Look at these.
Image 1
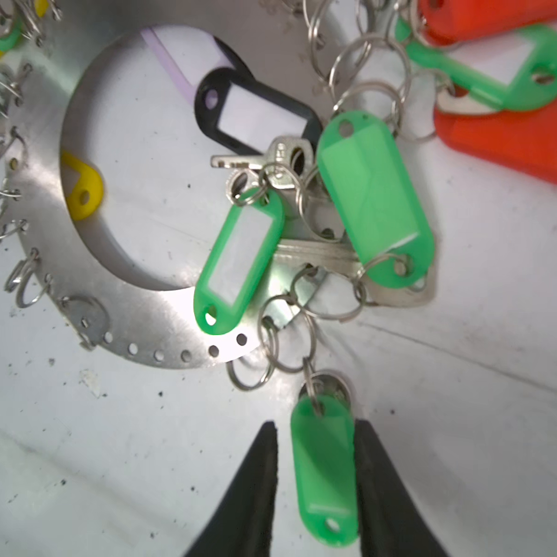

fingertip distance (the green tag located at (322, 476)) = 0.4 in
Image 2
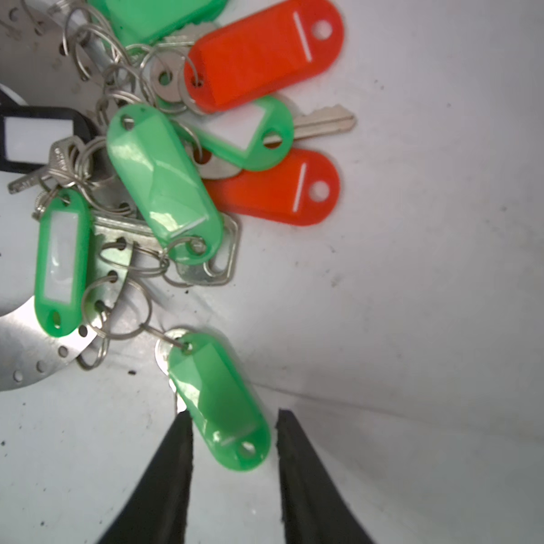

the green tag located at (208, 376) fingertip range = 0.7 in
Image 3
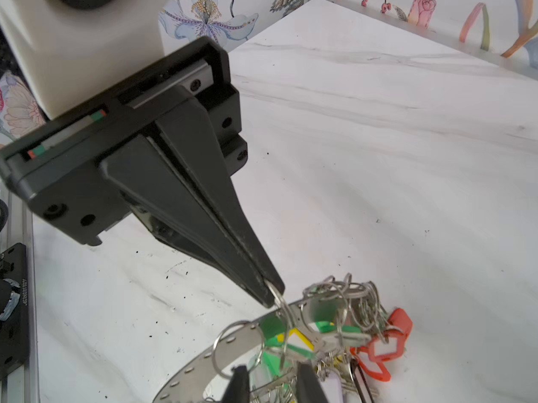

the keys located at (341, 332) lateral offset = Right 1.4 in
